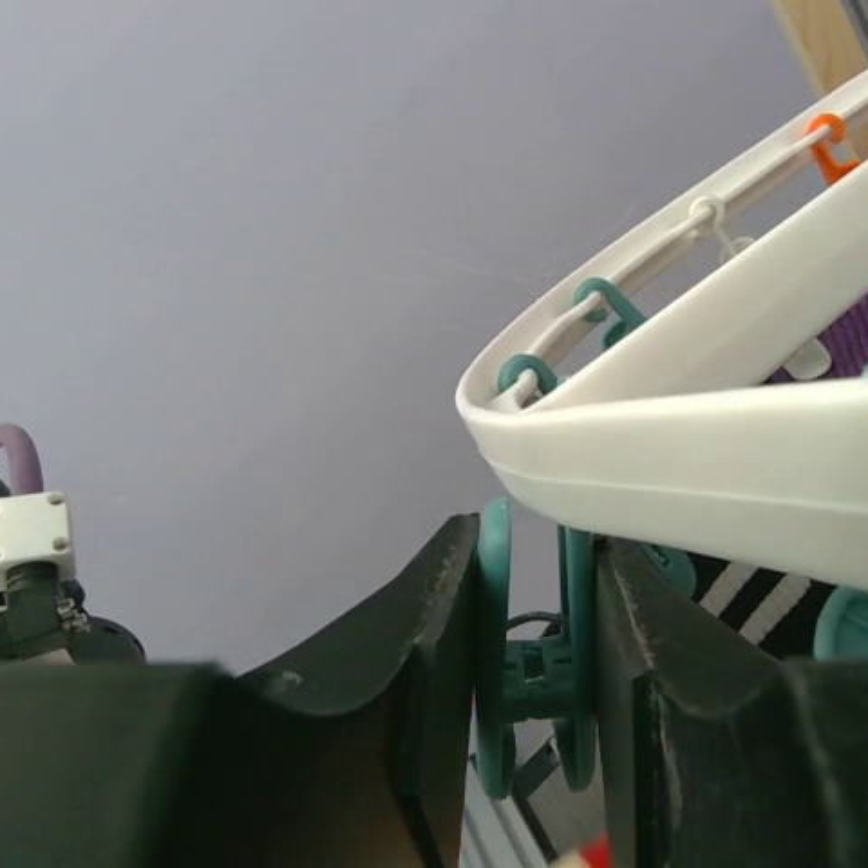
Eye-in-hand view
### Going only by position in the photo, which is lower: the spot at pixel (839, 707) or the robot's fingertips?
the spot at pixel (839, 707)

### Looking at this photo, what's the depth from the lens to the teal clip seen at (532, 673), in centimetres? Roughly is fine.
13cm

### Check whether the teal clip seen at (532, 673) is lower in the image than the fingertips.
yes

